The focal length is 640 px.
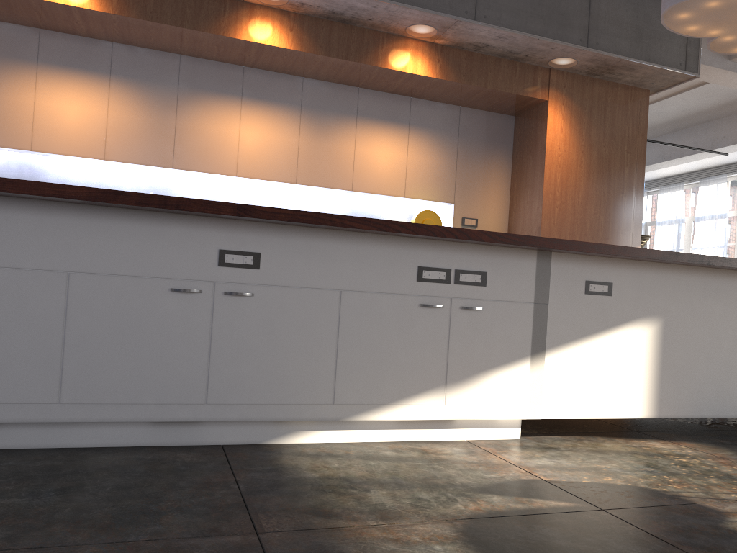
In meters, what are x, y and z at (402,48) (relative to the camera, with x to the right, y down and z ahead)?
(0.05, -1.91, 5.04)

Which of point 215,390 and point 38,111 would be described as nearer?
point 215,390

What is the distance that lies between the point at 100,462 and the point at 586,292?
2.25 meters

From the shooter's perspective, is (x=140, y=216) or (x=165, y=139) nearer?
(x=140, y=216)

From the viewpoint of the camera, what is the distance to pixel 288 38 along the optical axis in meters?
4.72

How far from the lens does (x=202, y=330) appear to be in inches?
98.4

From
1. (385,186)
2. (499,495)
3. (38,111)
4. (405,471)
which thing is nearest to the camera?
(499,495)

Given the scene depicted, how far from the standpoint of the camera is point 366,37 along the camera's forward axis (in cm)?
493

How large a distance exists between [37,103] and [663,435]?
186 inches

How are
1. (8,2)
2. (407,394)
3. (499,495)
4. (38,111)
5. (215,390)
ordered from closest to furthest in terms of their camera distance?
1. (499,495)
2. (215,390)
3. (407,394)
4. (8,2)
5. (38,111)

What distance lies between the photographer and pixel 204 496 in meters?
1.94

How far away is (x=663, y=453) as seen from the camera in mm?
2950

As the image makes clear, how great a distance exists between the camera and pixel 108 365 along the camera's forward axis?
7.82 feet

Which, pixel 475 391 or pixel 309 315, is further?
pixel 475 391

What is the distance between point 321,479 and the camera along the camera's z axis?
86.1 inches

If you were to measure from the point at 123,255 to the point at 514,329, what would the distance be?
1.72 metres

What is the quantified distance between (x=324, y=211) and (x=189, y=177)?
1162 mm

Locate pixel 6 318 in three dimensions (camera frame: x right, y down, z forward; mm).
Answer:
(-1385, 100, 2266)

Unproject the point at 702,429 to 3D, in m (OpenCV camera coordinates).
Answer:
(1.77, 0.80, 3.67)

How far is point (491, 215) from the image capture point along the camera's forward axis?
595 centimetres

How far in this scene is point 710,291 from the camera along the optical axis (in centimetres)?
341

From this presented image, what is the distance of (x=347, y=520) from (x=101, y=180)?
163 inches

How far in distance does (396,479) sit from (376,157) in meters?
3.78
